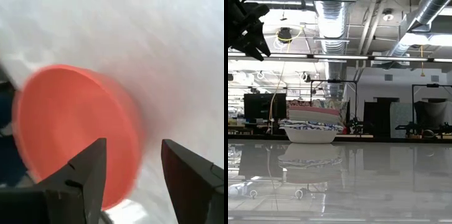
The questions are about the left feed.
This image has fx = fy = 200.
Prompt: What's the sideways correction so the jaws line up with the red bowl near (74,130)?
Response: 62 millimetres to the left

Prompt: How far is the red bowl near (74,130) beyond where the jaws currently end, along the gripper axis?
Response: About 139 millimetres

